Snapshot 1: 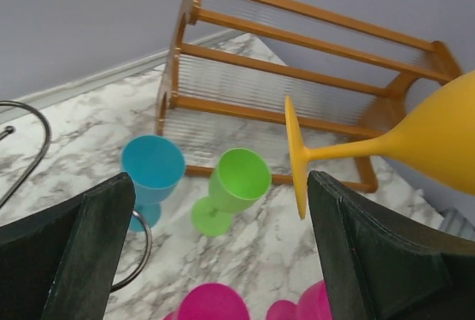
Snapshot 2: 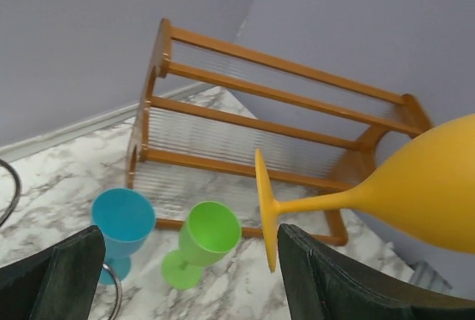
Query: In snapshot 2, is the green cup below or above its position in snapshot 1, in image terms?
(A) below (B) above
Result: (A) below
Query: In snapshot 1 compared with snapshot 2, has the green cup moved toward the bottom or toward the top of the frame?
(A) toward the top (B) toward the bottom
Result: (A) toward the top
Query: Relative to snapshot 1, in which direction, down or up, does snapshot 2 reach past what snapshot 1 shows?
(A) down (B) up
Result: (B) up
